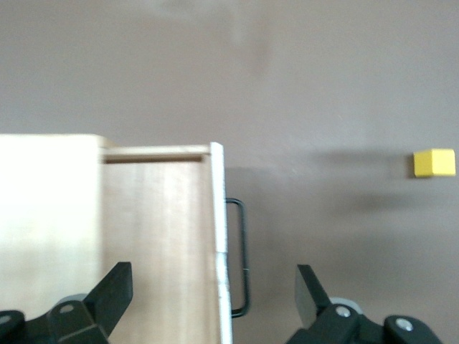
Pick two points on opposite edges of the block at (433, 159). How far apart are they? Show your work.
Actual span ≈ 5.2 cm
Endpoints: (433, 149), (435, 175)
Span in pixels = √((435 − 433)² + (175 − 149)²) = 26 px
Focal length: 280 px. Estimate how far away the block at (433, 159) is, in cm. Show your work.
Depth = focal length × actual span ÷ span in pixels = 280 × 5.2 ÷ 26 = 56.0 cm
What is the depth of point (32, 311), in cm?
29.6
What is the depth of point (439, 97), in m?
0.605
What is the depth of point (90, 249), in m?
0.309
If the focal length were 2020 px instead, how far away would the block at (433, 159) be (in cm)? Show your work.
Depth = focal length × actual span ÷ span in pixels = 2020 × 5.2 ÷ 26 = 404.0 cm
